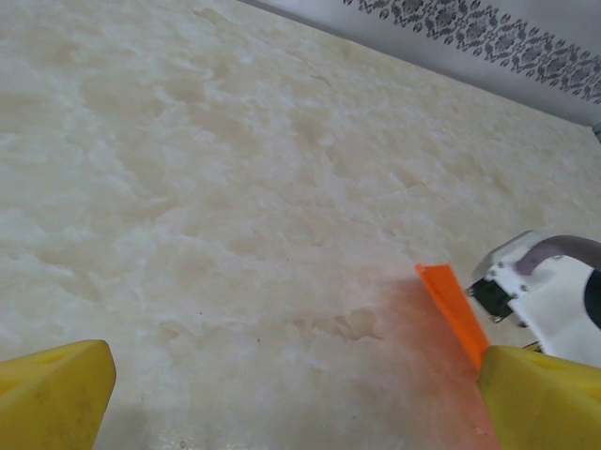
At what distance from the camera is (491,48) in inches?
23.08

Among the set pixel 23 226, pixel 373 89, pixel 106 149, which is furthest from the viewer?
pixel 373 89

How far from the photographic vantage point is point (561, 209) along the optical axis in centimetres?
52.1

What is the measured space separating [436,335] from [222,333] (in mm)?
191

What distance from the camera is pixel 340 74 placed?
484 mm

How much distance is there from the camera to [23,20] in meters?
0.339

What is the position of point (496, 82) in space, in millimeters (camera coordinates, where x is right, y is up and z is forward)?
(352, 255, 638)

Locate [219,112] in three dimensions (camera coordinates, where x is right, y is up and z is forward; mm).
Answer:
(-75, 117, 370)

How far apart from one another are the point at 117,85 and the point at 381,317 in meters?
0.318

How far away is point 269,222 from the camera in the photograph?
324mm

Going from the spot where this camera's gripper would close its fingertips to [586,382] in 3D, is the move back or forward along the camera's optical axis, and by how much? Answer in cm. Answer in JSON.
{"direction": "back", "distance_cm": 2.3}

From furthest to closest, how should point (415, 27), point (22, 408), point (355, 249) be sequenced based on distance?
point (415, 27) > point (355, 249) > point (22, 408)

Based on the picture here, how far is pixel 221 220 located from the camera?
0.307 m

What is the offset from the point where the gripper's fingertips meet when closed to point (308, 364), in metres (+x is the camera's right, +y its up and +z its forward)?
(0.010, -0.066, 0.178)

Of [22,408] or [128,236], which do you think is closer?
[22,408]

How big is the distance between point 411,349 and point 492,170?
317 mm

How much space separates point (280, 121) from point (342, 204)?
11.4cm

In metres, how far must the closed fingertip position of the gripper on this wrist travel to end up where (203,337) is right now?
0.178

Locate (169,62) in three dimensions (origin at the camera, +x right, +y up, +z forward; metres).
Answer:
(-0.129, 0.172, 0.380)

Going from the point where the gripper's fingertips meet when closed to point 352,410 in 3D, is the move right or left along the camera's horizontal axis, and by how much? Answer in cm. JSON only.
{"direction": "right", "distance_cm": 4.2}

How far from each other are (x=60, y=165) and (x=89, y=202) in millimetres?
40

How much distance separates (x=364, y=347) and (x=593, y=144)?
685 millimetres

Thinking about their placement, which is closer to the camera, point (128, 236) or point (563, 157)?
point (128, 236)

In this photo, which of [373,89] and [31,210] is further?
[373,89]

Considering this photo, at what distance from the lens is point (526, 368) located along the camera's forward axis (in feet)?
0.254

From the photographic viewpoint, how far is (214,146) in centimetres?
34.4

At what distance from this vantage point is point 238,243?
11.91 inches
